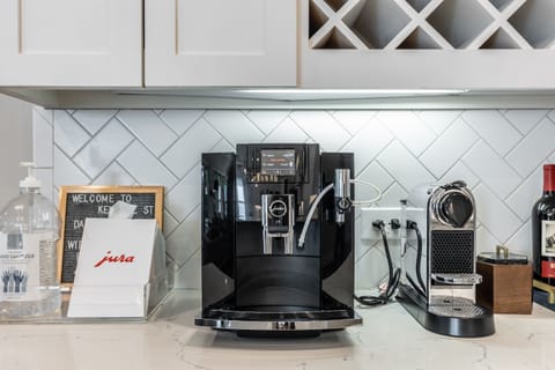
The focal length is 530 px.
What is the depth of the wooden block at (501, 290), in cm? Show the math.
Opposite edges: (476, 287), (532, 287)
Actual size ≈ 12.3 cm
Size in pixels = 532 - 476 = 56 px
Distance = focal length * actual size / size in pixels = 530 * 12.3 / 56 = 116.4 cm
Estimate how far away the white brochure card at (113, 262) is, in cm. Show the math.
Opposite edges: (112, 218), (112, 317)
Actual size ≈ 21.7 cm
Size in pixels = 317 - 218 = 99 px
Distance = focal length * actual size / size in pixels = 530 * 21.7 / 99 = 116.2 cm
